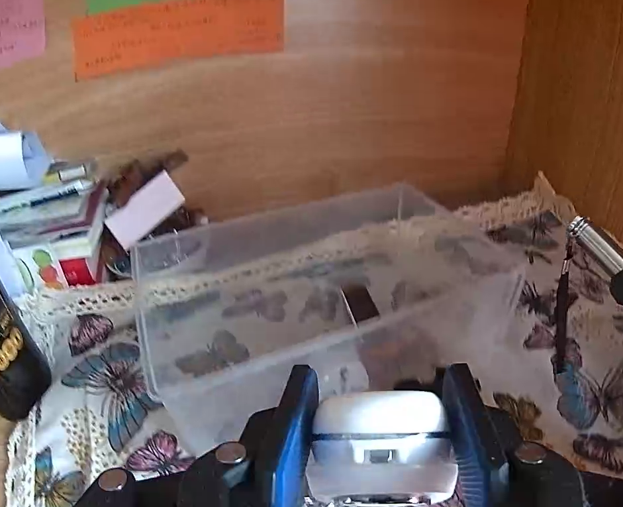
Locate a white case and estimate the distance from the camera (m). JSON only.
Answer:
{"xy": [382, 445], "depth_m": 0.092}

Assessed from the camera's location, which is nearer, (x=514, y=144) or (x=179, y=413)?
(x=179, y=413)

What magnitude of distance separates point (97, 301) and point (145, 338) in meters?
0.13

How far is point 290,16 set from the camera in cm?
35.3

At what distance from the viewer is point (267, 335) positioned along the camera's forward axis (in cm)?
32.0

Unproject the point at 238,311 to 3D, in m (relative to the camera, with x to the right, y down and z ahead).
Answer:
(-0.064, 0.049, 0.345)

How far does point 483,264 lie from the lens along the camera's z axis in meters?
0.30

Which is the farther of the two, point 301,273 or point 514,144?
point 514,144

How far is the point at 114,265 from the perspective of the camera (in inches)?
13.24

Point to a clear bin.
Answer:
(276, 296)

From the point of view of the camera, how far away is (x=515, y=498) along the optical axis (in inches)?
2.36

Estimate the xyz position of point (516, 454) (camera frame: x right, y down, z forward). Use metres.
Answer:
(0.039, 0.040, 0.066)

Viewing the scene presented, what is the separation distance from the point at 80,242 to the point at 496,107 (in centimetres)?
50.1

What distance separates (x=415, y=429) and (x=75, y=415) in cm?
26.3

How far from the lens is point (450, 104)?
1.499ft

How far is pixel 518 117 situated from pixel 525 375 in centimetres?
37.0

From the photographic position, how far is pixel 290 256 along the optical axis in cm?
38.6

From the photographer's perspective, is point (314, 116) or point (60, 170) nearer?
point (60, 170)

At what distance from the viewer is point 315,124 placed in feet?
1.39
